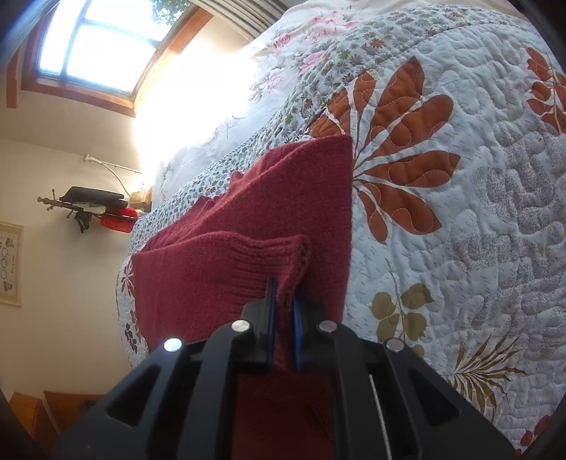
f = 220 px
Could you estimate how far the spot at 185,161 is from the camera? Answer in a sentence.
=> The z-distance from the camera to the spot at 185,161 is 89.2 cm.
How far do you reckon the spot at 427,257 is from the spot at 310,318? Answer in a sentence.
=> In the real scene, the spot at 427,257 and the spot at 310,318 are separated by 10.5 cm, point to point.
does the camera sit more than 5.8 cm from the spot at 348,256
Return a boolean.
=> True
